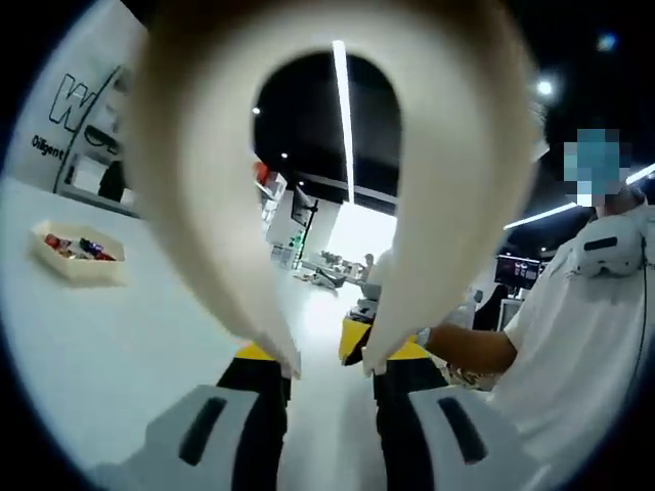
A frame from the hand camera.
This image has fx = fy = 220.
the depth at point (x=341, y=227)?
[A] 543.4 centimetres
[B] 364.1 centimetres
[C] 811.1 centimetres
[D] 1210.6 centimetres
A
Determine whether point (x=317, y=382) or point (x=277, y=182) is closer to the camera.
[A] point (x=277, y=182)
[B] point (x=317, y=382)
B
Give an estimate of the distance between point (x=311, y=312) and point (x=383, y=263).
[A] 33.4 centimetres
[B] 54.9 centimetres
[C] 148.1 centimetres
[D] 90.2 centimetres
A
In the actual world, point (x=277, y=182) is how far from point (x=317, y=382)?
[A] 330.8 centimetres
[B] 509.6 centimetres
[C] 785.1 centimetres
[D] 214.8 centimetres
B
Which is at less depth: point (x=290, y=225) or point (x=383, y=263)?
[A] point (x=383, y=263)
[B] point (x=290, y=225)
A
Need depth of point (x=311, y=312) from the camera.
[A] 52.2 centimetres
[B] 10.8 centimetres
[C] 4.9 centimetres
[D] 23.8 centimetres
A
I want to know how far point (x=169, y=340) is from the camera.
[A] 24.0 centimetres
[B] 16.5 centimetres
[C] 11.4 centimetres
B
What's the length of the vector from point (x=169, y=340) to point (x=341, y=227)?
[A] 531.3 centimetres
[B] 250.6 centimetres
A
